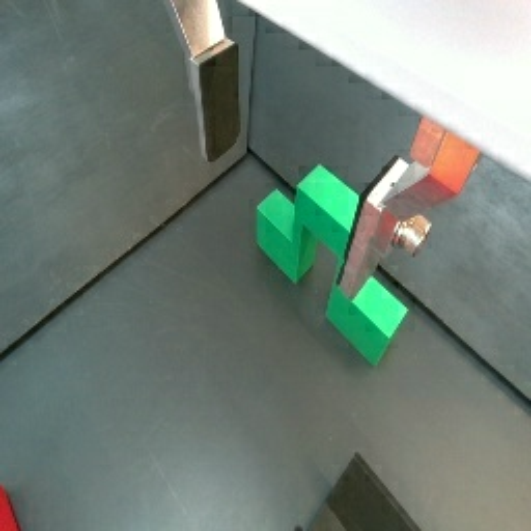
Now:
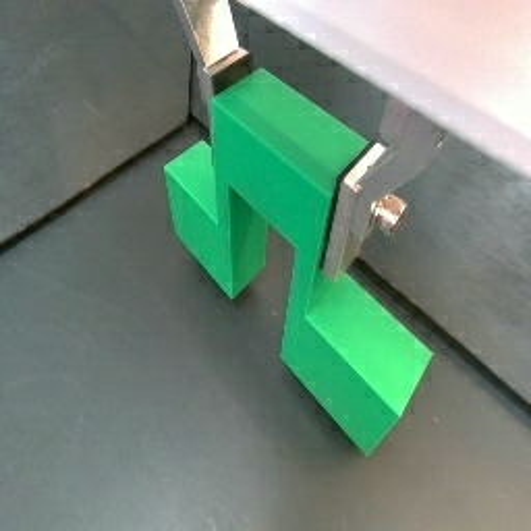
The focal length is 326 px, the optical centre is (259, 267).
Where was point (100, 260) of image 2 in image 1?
[199, 256]
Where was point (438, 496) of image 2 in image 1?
[414, 397]
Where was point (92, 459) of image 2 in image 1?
[215, 374]
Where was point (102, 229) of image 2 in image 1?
[197, 235]
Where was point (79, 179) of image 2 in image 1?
[179, 200]
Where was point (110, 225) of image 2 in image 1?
[202, 232]
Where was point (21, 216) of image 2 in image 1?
[146, 227]
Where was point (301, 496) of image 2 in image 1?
[336, 395]
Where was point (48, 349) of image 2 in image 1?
[177, 313]
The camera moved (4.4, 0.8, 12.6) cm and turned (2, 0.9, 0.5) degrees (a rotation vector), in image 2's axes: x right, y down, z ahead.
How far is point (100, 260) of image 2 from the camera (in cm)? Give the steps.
Match in image 1: (199, 256)
Lens distortion: small
Corrected for the turn = (199, 256) rotated by (-2, -0.9, -0.5) degrees = (194, 268)
Disparity in x = 194 - 100 = 94 px
Pixels from centre = 194 - 259 = -65 px
Depth = (focal length * move right - pixels from centre * move ahead) / disparity = (326 * 4.4 - (-65) * 12.6) / 94 = (1434.4 - (-819)) / 94 = 2253.4 / 94 = 24.0 cm
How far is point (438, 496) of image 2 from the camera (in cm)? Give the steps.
Match in image 1: (414, 397)
Lens distortion: small, but non-square pixels can throw off triangulation
Estimated depth ≈ 16.8 cm
